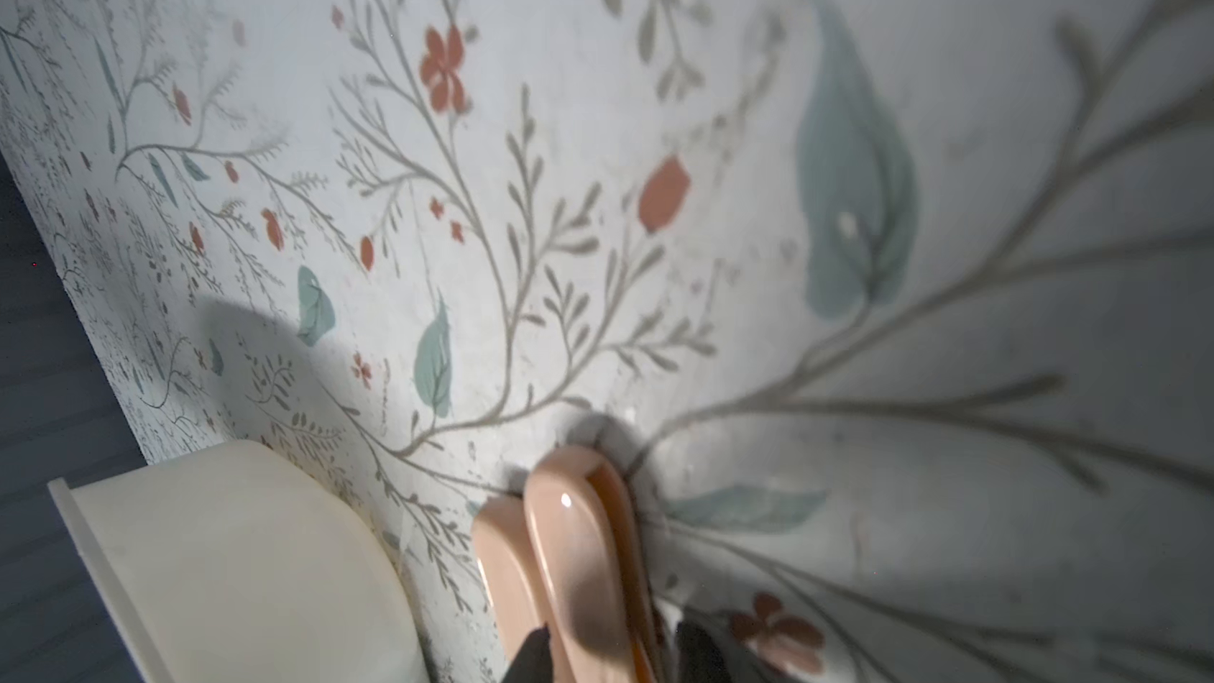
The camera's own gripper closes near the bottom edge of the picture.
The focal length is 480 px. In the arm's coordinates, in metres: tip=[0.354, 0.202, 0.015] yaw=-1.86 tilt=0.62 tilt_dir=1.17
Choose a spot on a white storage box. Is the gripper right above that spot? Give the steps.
White storage box: at (250, 594)
Going straight down, the gripper lands at: (623, 658)
Error right in the image ≈ -0.113 m
Error up in the image ≈ -0.026 m, after correcting for the viewing angle (in raw pixels, the point is above the landing spot)
Image right, in the arm's axes = (cos(yaw), sin(yaw)) = (cos(-1.86), sin(-1.86)) = (-0.285, -0.958)
Image up, in the arm's axes = (-sin(yaw), cos(yaw)) = (0.958, -0.285)
Move = error right · image right + error up · image up = -0.113 · (-0.285, -0.958) + (-0.026) · (0.958, -0.285) = (0.007, 0.116) m
Goal = tip + move = (0.354, 0.202) + (0.007, 0.116) = (0.361, 0.318) m
Distance to move = √(0.007² + 0.116²) = 0.116 m
Lined up (within 0.02 m)? 0.116 ≥ 0.02, so no
